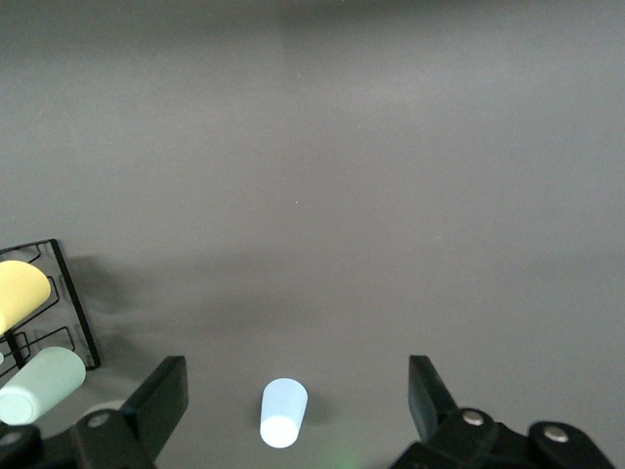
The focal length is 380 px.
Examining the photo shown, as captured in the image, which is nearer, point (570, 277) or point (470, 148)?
point (470, 148)

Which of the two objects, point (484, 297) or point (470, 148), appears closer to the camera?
point (470, 148)

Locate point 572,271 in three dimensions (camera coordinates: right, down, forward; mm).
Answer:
(399, 54, 580)

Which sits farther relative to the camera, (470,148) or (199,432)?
(199,432)

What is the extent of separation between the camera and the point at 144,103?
0.53m

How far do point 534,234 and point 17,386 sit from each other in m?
0.73

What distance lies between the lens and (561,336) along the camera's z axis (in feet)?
1.99

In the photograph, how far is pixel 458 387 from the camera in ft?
2.08

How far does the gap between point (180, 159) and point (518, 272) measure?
1.767ft

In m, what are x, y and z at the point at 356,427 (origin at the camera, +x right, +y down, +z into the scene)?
(0.073, 0.335, 0.657)

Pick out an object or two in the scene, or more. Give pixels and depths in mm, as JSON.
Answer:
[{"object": "blue cup", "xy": [283, 412], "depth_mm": 558}]

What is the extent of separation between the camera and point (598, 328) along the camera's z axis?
0.60 metres

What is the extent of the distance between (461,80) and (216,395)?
0.63 meters

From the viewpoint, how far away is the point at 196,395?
648mm

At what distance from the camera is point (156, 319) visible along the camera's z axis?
2.012 feet

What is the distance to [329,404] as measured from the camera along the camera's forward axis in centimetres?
64.7

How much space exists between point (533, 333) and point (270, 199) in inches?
18.62

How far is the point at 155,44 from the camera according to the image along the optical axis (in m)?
0.51
